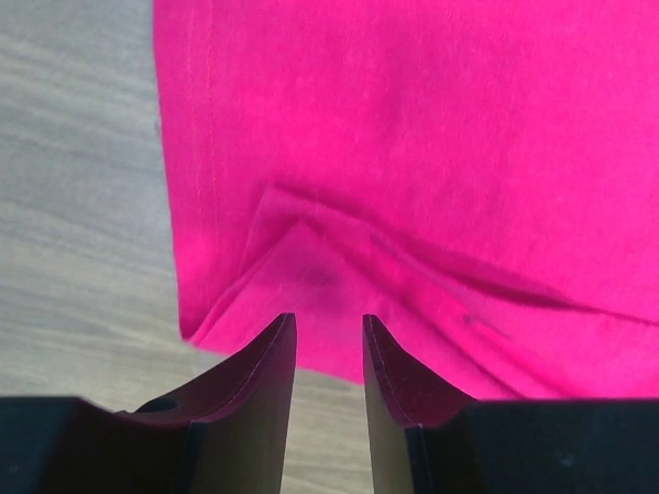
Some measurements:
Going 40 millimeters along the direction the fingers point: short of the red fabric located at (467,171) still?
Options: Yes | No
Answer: Yes
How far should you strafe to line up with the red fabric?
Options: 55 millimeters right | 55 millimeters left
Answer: 55 millimeters right
